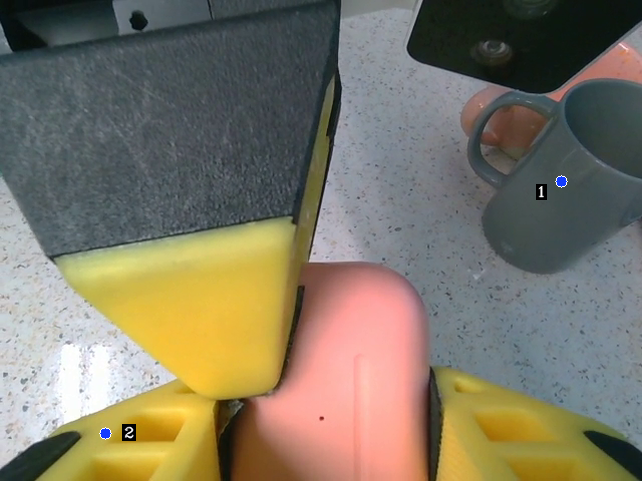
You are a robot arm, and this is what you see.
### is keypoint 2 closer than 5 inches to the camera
yes

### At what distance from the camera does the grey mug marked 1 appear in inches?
Along the camera's viewing axis, the grey mug marked 1 is 8.8 inches out.

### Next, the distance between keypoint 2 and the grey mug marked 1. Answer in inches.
Straight-line distance, keypoint 2 to the grey mug marked 1: 9.6 inches.

